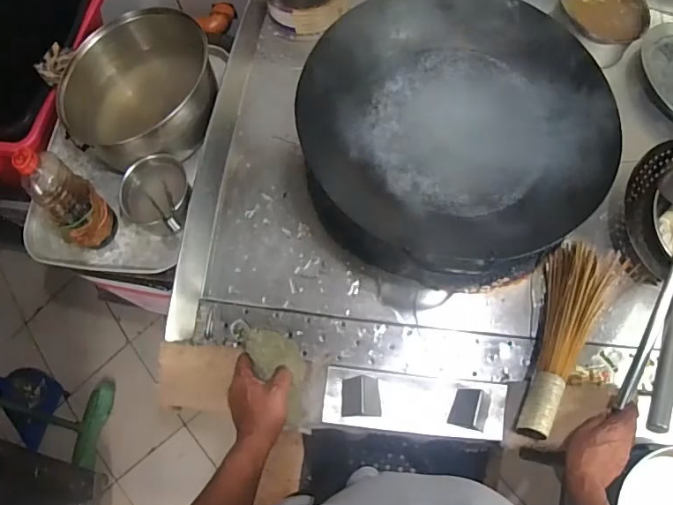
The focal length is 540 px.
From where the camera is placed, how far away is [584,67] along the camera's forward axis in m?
0.675

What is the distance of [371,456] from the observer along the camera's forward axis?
1.362 m

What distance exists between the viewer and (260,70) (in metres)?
0.917

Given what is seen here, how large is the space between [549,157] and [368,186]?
256 mm

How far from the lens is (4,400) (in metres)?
1.407

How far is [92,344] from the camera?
1488 millimetres

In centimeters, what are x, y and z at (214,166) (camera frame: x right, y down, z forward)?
(-19.9, -13.9, 86.0)

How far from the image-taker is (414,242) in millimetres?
623

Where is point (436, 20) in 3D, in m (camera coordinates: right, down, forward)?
(0.139, -0.347, 0.745)

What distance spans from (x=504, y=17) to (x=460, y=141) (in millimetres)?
212

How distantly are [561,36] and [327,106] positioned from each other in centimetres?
37.5

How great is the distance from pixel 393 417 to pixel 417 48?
0.532 m

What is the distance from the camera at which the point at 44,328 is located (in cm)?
152.6

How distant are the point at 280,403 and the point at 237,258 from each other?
0.853 feet

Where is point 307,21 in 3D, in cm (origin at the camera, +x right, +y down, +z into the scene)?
(-6.0, -40.6, 90.0)

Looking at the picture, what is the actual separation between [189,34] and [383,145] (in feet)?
1.455

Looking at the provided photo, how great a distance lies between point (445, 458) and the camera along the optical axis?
1.337 meters

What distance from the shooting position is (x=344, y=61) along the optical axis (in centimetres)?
72.3
